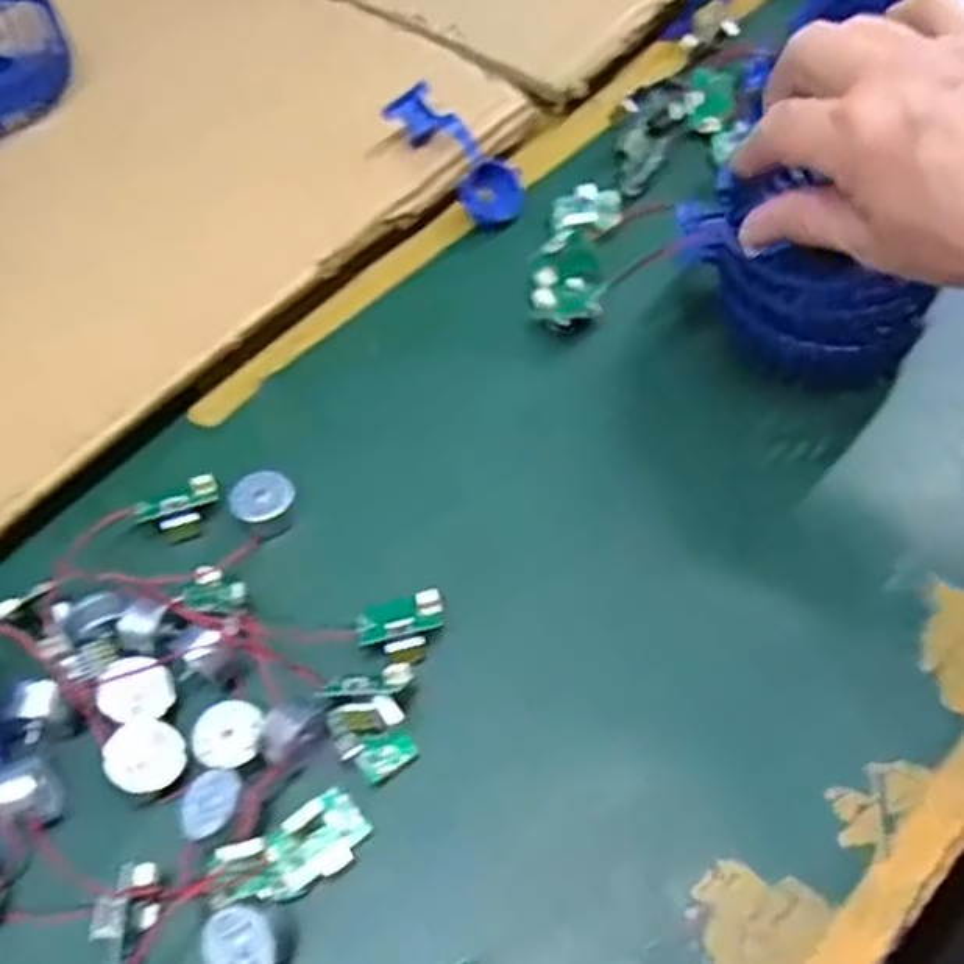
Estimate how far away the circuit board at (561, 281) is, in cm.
43.9
